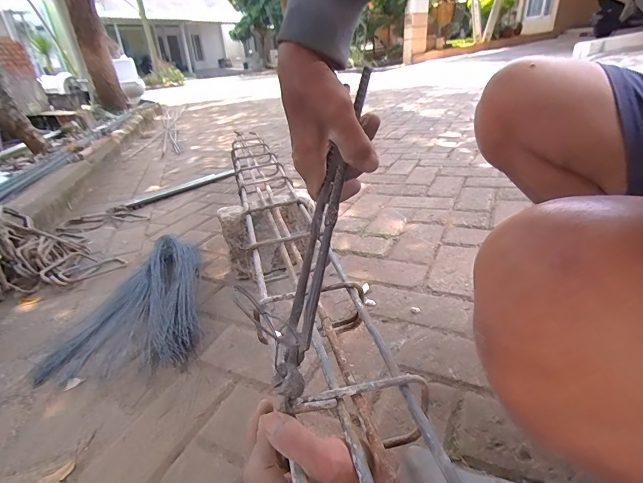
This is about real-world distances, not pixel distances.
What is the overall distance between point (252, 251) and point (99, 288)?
0.462 m

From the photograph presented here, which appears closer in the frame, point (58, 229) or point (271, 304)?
point (271, 304)

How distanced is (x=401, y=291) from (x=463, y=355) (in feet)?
0.604

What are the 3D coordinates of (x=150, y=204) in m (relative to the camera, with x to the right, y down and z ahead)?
(-0.610, -0.132, 1.249)

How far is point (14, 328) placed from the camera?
67.7 centimetres

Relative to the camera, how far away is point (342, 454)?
26.7 cm

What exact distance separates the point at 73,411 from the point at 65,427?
0.083 feet

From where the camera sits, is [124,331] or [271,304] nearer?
[271,304]

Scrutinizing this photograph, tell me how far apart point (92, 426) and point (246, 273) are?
1.220 feet

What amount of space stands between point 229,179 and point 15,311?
0.882m

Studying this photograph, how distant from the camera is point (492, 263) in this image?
0.191m

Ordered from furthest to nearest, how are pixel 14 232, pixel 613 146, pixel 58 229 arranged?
pixel 58 229 > pixel 14 232 > pixel 613 146

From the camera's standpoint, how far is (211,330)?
64.1 cm

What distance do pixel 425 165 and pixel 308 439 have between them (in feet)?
4.168

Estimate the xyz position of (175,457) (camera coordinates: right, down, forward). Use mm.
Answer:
(-185, 273, 441)

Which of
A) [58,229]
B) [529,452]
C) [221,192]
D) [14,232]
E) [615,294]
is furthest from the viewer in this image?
[221,192]

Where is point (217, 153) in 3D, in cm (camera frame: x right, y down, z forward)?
(-57.8, -49.3, 194.9)

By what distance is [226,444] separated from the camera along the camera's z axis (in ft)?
1.480

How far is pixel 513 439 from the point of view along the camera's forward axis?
41.9 centimetres

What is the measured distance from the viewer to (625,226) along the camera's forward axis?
6.02 inches

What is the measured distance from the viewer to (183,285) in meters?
0.715

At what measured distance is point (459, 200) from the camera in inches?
41.31

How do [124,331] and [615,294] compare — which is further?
[124,331]
